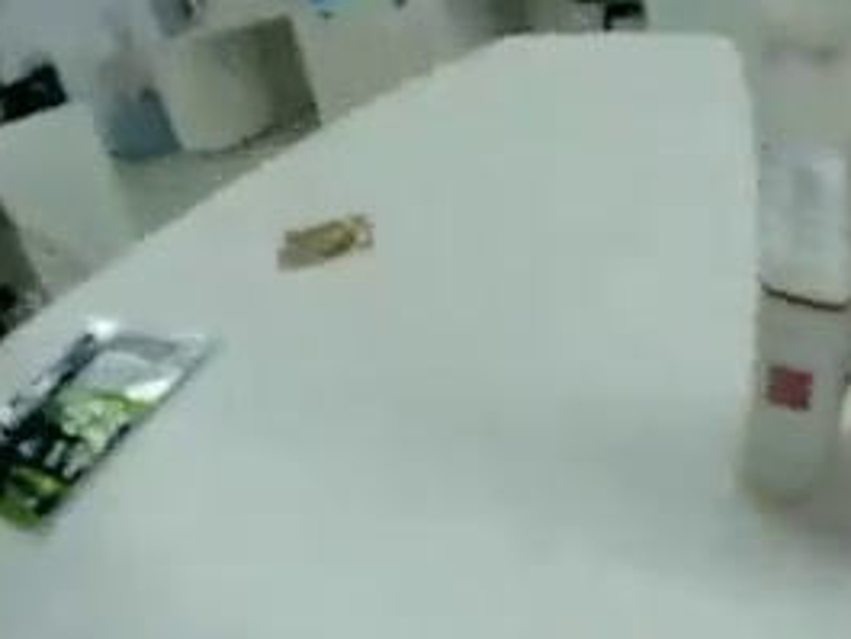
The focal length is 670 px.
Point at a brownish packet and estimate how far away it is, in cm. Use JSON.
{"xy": [325, 239], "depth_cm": 46.0}
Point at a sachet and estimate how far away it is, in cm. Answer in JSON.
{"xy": [72, 415], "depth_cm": 36.1}
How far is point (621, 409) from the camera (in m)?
0.258
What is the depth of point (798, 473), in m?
0.188
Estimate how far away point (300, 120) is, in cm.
370.8
